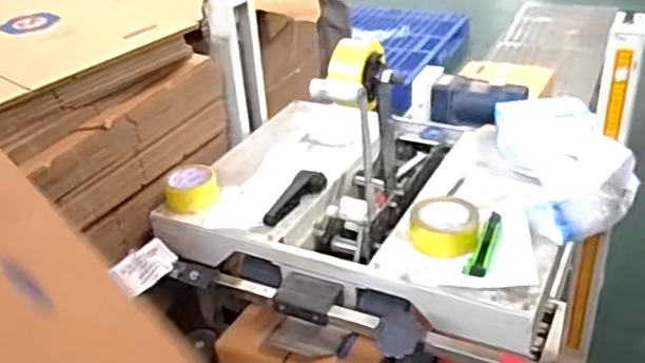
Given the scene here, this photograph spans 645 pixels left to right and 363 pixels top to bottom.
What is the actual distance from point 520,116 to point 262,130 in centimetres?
54.9

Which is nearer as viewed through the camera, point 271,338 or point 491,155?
point 271,338

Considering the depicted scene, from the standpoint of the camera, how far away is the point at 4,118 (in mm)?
934

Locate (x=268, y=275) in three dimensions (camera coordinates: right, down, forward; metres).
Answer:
(-0.095, 0.166, 1.151)

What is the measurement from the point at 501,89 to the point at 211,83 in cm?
61.7

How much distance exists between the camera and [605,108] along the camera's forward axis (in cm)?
104.5

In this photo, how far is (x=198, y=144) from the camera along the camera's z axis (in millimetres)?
1327

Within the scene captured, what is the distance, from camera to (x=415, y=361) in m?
1.006

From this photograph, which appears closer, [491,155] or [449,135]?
[491,155]

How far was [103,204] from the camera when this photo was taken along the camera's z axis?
1.120m

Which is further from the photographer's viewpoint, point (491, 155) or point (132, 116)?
point (491, 155)

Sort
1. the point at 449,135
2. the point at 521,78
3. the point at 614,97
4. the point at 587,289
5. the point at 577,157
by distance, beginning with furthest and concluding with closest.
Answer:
the point at 521,78, the point at 449,135, the point at 587,289, the point at 577,157, the point at 614,97

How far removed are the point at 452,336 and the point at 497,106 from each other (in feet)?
1.863

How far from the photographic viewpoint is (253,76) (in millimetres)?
1425

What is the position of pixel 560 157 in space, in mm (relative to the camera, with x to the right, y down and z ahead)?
(420, -42, 1158)

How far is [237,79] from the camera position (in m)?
1.383

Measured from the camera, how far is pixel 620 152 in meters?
1.041

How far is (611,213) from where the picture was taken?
1.043 meters

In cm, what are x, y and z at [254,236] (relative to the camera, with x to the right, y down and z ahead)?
(-11.3, 9.2, 108.6)

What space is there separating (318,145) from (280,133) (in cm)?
10.4

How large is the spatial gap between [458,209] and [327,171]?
0.297 meters

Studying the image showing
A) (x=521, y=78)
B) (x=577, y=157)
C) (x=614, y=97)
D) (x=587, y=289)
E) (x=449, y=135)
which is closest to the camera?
(x=614, y=97)

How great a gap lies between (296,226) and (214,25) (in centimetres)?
45.6
